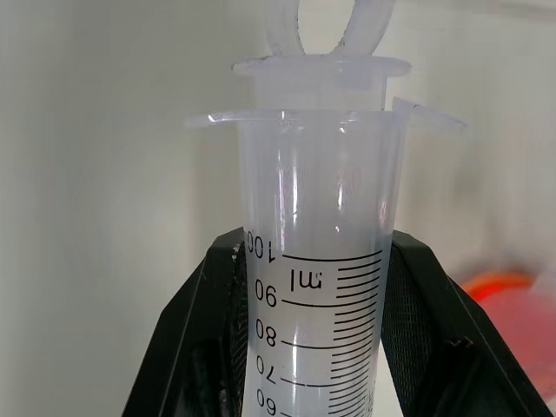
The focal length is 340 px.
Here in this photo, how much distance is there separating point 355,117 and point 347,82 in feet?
0.034

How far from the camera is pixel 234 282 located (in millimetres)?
73

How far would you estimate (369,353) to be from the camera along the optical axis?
86mm

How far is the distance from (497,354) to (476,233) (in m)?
0.131

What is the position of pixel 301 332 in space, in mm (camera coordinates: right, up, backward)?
(5, -28, -79)

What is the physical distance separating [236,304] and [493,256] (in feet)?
0.513

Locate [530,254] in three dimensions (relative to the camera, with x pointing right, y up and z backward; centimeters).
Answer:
(12.9, -2.3, -17.3)

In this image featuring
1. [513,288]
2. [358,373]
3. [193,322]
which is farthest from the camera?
[513,288]

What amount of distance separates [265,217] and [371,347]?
0.043m

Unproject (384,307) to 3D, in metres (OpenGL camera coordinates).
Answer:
(0.027, -0.025, -0.087)

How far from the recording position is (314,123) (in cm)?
6.9

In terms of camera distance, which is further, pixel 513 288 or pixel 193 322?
pixel 513 288

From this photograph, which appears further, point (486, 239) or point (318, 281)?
point (486, 239)

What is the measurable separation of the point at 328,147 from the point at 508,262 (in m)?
0.156

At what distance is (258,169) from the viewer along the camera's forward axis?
2.97 inches

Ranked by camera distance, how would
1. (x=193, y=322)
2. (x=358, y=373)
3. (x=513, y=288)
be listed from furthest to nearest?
(x=513, y=288) > (x=358, y=373) > (x=193, y=322)

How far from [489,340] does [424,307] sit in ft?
0.040

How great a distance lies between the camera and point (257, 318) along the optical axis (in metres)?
0.085

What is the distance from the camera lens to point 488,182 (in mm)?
170

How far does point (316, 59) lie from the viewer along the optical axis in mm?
75

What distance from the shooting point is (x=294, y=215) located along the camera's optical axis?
0.074 metres

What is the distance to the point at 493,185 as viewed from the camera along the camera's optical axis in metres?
0.170
